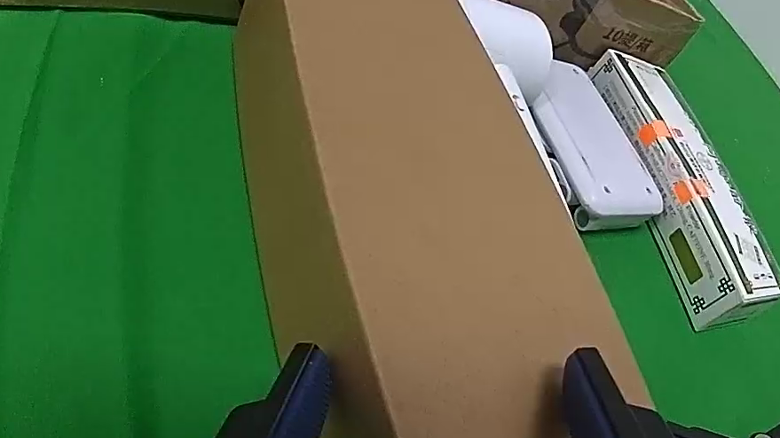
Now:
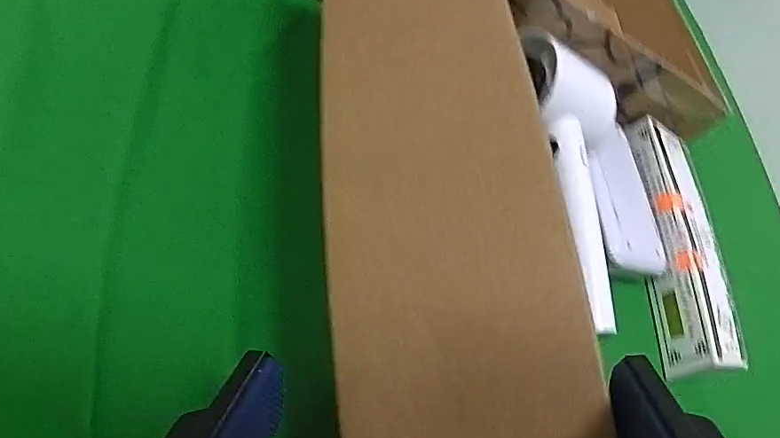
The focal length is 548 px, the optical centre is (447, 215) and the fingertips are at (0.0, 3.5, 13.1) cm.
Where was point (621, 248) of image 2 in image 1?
[598, 196]
